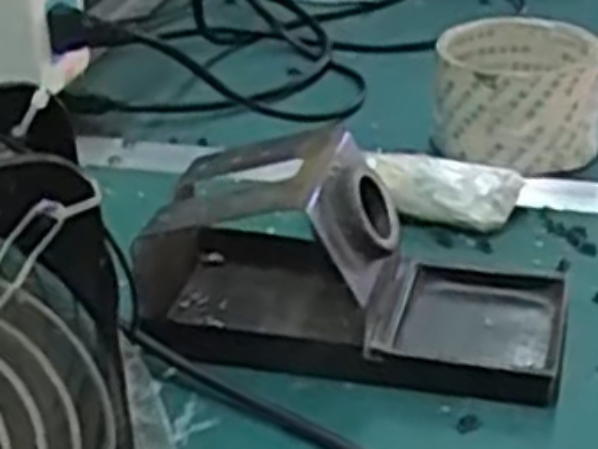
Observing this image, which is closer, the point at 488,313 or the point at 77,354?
the point at 77,354

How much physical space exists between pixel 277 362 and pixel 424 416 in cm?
6.0

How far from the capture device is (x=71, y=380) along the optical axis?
0.292 meters

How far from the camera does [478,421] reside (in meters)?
0.404

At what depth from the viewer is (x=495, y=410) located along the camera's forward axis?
40.7 centimetres

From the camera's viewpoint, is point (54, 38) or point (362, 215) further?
point (54, 38)

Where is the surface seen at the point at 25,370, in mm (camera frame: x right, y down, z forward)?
(-68, 36, 287)

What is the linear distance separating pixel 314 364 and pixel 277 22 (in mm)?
371

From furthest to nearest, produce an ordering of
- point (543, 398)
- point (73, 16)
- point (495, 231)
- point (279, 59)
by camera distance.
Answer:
1. point (279, 59)
2. point (73, 16)
3. point (495, 231)
4. point (543, 398)

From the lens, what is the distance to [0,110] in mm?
308

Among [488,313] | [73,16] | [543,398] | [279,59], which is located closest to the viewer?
[543,398]

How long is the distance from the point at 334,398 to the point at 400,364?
0.027 meters

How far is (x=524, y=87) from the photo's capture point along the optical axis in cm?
53.7

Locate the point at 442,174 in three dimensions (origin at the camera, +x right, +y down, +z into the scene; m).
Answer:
(0.066, -0.023, 0.519)

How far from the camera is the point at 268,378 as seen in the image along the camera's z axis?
1.412 ft

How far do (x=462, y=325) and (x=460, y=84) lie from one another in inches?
5.97

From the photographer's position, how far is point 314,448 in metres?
0.395

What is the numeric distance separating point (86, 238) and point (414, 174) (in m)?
0.270

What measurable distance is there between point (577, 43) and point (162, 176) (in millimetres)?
227

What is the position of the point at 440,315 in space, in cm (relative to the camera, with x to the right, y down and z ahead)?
(5.7, 3.6, 45.5)

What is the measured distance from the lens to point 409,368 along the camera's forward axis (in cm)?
41.5

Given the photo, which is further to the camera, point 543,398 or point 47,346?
point 543,398

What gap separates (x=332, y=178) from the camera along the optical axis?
417mm
